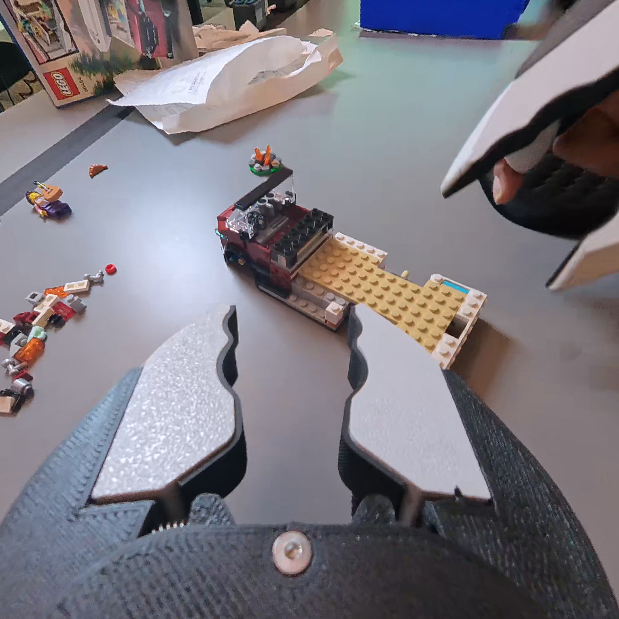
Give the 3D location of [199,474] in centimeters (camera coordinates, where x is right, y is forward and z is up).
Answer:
(-2.2, 6.2, -3.3)

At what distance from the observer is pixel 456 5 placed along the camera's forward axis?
614mm

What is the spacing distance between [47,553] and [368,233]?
260 mm

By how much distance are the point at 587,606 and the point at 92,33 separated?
24.98 inches

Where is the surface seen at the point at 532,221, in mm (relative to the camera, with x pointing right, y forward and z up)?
(170, 263, 66)

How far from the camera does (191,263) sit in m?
0.26

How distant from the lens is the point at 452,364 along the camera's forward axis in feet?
0.64

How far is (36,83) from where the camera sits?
1719 mm

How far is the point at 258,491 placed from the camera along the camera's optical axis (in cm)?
15.5

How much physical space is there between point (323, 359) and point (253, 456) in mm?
69

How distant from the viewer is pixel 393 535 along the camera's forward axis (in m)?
0.05

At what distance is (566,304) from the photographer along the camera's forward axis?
221mm

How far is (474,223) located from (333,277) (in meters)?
0.14

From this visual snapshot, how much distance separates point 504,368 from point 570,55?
0.497ft

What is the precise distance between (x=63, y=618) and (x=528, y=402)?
20.8cm

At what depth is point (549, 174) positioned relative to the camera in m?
0.28

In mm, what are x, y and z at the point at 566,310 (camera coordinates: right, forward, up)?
(165, 218, -2)

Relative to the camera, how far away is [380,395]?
0.08 m
